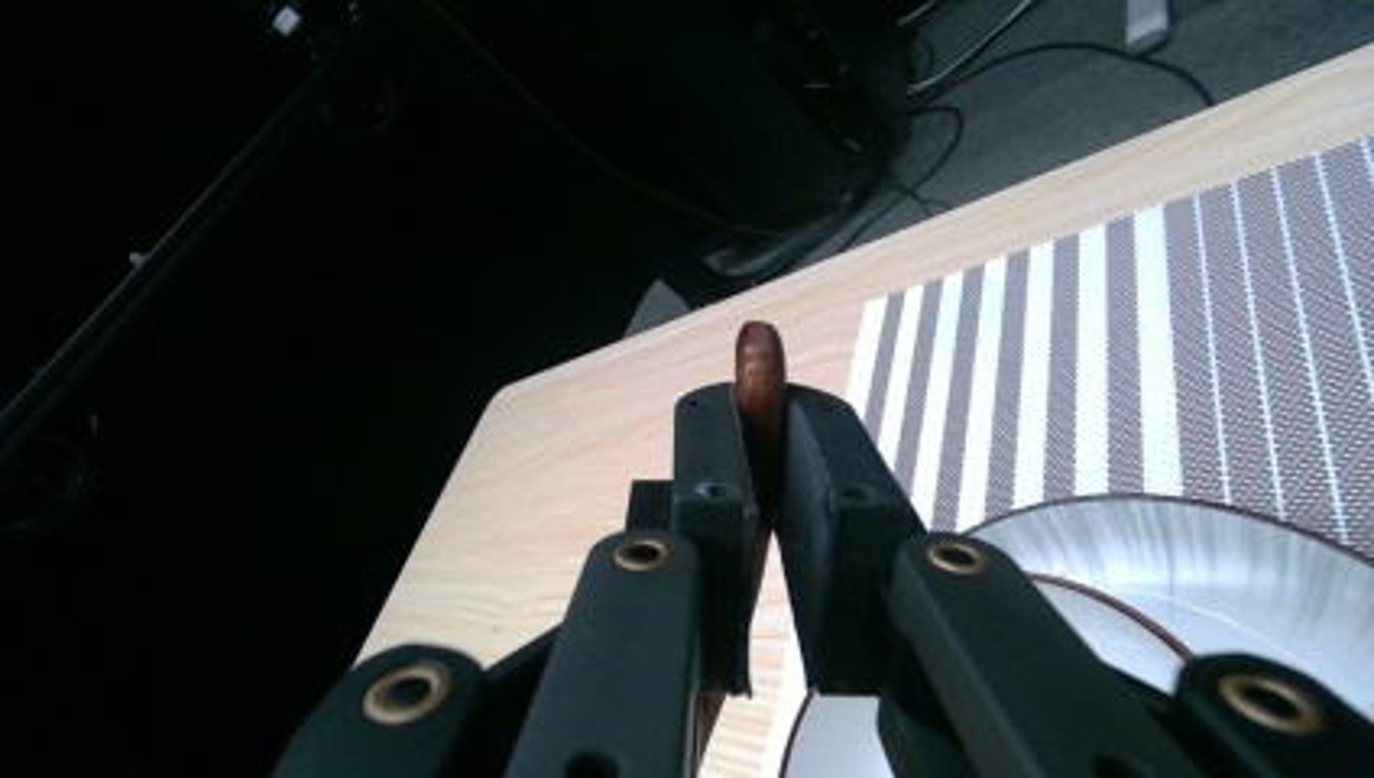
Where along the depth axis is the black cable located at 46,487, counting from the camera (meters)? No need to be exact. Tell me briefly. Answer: That's 0.95 m.
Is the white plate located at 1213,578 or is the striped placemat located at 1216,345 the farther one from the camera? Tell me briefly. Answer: The striped placemat is deeper.
